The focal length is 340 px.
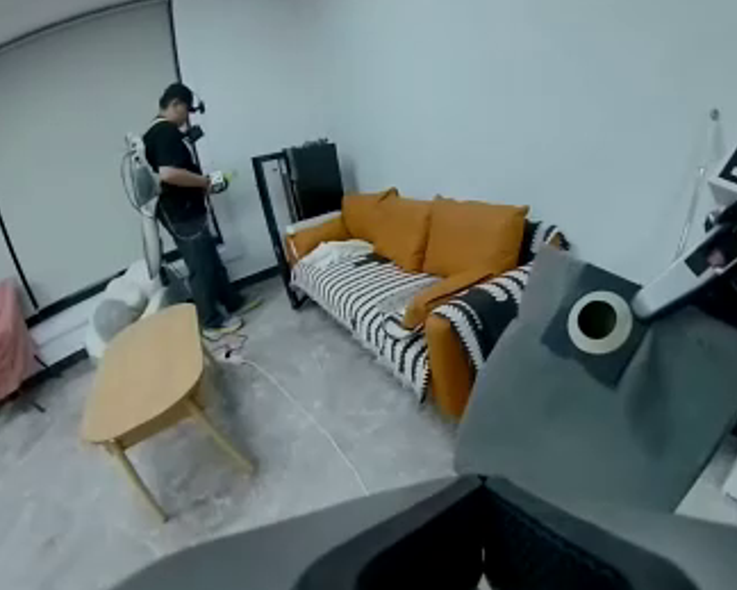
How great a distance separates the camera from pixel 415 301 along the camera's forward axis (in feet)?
3.65

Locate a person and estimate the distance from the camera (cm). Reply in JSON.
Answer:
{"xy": [185, 197], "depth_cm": 222.9}

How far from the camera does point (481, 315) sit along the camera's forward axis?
0.96 metres

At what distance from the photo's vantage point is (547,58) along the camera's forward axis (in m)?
1.00

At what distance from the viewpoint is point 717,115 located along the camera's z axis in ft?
1.86

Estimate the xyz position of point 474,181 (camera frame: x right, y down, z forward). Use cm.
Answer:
(49.1, -56.3, 158.0)

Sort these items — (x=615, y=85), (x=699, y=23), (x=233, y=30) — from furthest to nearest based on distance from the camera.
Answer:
(x=233, y=30)
(x=615, y=85)
(x=699, y=23)

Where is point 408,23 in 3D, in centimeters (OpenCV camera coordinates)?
(12.4, -143.7, 159.0)

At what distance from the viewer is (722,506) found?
0.57 metres

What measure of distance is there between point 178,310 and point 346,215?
3.762 feet

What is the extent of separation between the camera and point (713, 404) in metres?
0.16

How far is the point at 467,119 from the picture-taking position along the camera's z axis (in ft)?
4.83

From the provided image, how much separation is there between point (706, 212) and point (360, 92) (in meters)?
2.20

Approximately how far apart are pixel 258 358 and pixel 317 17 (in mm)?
2602

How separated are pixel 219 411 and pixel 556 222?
181.6 cm

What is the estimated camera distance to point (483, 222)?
4.234 feet

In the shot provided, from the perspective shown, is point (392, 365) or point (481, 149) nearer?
point (392, 365)

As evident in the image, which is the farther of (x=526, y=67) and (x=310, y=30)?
(x=310, y=30)
